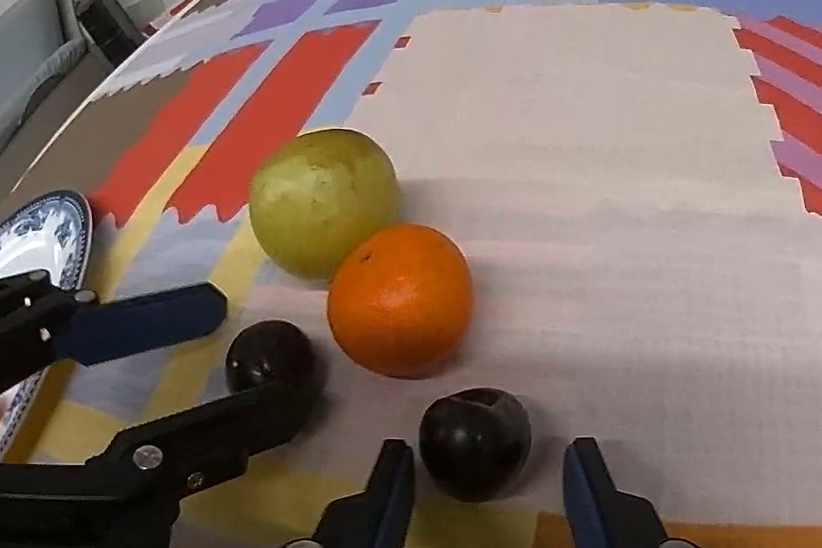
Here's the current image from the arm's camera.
Operator: need width of the orange at (401, 299)
Answer in a sentence.
Robot: The breadth of the orange at (401, 299) is about 40 millimeters.
Operator: Which of these is closer to the viewer: the blue-patterned plate or the orange at (401, 299)? Answer in a sentence.
Robot: Between the blue-patterned plate and the orange at (401, 299), the one that comes first in depth is the orange.
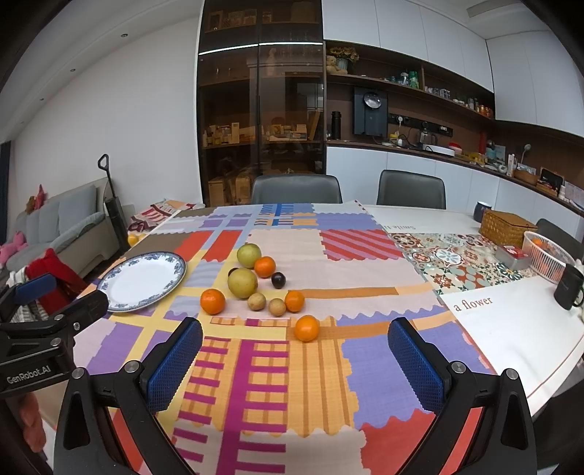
Operator: need width of the large yellow-green fruit at (242, 282)
Answer in a sentence.
Robot: The breadth of the large yellow-green fruit at (242, 282) is about 48 millimeters.
Operator: Which of these is closer to the viewer: the large yellow-green fruit at (242, 282) or the black mug at (481, 205)? Answer in a sentence.
Robot: Between the large yellow-green fruit at (242, 282) and the black mug at (481, 205), the one that comes first in depth is the large yellow-green fruit.
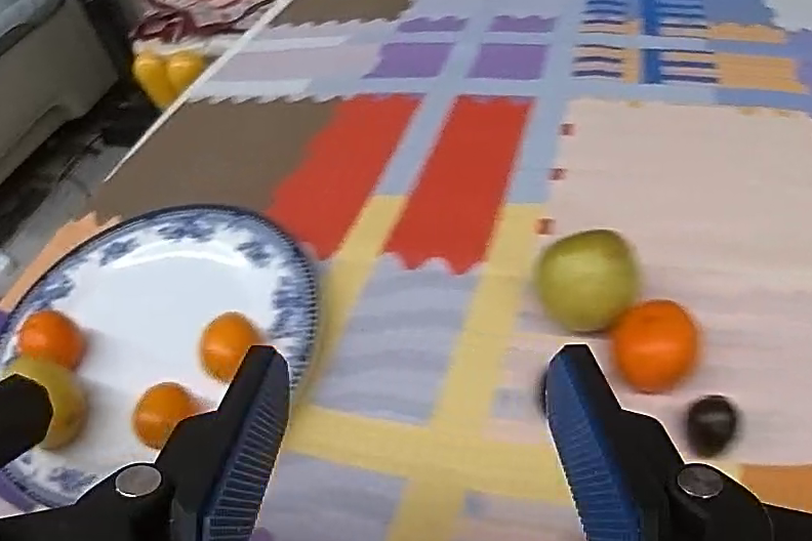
Operator: need width of the green fruit at (587, 278)
Answer in a sentence.
Robot: The breadth of the green fruit at (587, 278) is about 48 millimeters.
Operator: Which of these is closer to the viewer: the orange at (655, 337) or the blue-and-white plate? Answer in a sentence.
Robot: Between the orange at (655, 337) and the blue-and-white plate, the one that comes first in depth is the orange.
